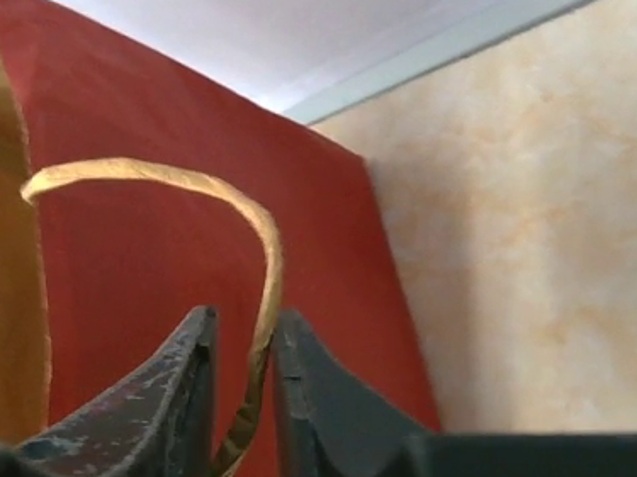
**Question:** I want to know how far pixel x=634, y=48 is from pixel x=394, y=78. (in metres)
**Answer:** 0.157 m.

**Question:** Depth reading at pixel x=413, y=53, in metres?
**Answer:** 0.420 m.

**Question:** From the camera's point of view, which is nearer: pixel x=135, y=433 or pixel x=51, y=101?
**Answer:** Pixel x=135, y=433.

